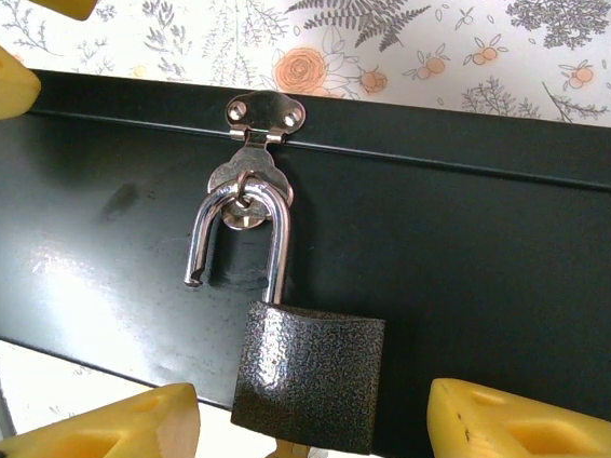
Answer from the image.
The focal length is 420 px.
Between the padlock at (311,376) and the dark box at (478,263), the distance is 4.8 cm.
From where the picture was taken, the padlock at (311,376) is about 8.5 cm away.
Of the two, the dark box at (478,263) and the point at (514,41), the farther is the point at (514,41).
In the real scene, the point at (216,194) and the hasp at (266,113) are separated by 2.6 cm, point to point.
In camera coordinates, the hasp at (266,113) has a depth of 11.3 cm.
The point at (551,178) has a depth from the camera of 10.1 cm.
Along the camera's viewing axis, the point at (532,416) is 7.1 cm out.
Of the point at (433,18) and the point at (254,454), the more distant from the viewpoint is the point at (433,18).
